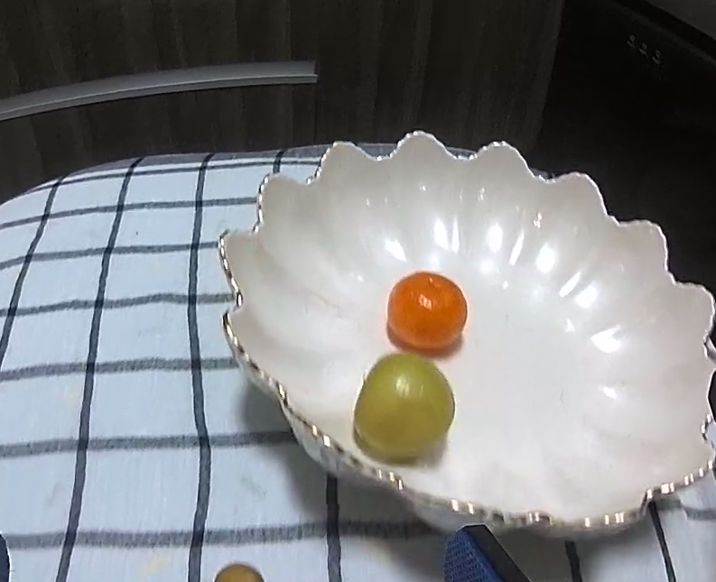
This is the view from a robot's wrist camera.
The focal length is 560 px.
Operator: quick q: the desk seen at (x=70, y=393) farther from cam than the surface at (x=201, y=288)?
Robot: no
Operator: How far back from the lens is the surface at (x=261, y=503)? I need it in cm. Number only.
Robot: 24.2
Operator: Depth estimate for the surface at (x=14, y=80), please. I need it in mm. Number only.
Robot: 685
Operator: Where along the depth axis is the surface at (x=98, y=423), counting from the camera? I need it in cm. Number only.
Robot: 25.9
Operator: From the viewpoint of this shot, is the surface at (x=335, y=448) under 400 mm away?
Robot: yes
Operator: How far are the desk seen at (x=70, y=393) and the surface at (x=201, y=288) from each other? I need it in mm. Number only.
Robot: 110
